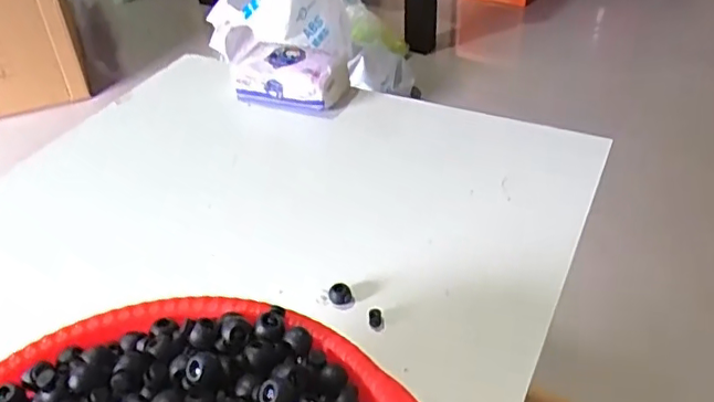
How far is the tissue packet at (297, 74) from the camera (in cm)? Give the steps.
Opposite edges: (230, 66), (350, 88)
Physical size ≈ 13.1 cm
Size in pixels = sqrt((350 - 230)^2 + (88 - 66)^2) = 122 px
Focal length ≈ 630 px
Distance from the camera = focal length * physical size / size in pixels = 630 * 13.1 / 122 = 67.6 cm
